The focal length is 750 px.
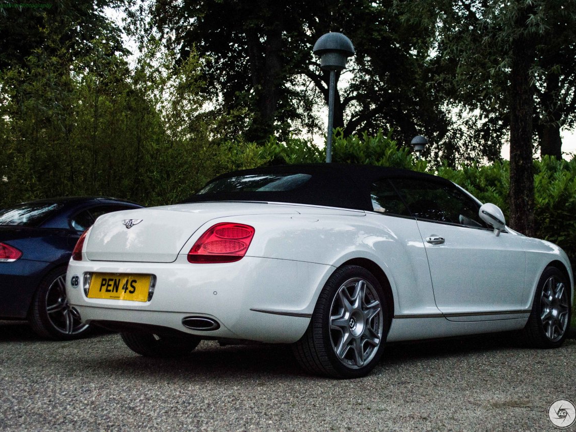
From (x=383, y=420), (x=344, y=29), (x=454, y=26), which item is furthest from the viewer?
(x=344, y=29)

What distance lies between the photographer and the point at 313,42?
82.7 ft

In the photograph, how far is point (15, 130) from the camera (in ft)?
32.5

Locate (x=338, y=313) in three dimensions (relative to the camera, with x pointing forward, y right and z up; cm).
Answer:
(473, 32, -62)

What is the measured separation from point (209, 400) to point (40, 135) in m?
6.76

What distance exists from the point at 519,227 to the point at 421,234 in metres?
5.63

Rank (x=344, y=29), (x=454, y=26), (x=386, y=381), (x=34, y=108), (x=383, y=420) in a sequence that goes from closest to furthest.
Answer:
(x=383, y=420)
(x=386, y=381)
(x=34, y=108)
(x=454, y=26)
(x=344, y=29)

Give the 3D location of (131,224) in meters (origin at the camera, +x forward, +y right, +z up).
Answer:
(4.76, -1.00, -0.05)

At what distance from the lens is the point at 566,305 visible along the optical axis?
6.90 meters

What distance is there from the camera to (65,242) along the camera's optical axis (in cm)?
697

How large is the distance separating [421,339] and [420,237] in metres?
0.73

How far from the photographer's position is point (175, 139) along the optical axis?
10.6 meters

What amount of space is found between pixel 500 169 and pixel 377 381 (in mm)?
10166

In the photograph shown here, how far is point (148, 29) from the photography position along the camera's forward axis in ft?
79.1

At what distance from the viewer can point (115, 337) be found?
708 centimetres

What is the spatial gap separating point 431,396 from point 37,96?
24.8 feet

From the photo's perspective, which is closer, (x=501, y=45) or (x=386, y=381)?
(x=386, y=381)

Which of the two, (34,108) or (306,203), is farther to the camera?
(34,108)

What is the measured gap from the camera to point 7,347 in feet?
21.0

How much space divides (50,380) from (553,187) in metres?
9.90

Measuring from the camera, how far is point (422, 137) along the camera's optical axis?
23726 millimetres

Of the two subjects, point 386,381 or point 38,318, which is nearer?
point 386,381

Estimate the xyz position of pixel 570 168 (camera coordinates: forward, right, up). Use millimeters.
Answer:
(13216, 5020, 840)
